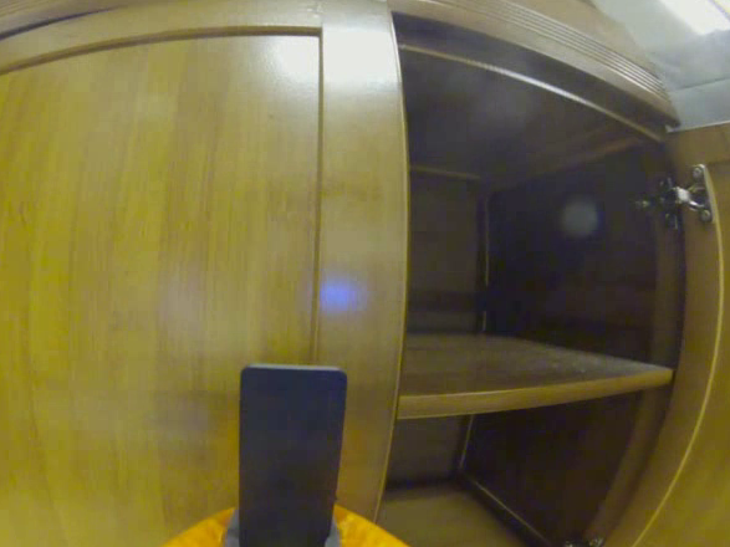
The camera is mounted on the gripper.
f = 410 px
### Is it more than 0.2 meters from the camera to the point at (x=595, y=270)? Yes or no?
yes

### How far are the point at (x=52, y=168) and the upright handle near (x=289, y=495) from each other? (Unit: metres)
0.199 meters

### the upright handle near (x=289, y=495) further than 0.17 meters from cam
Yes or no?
no

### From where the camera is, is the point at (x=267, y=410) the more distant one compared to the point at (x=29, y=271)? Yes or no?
no

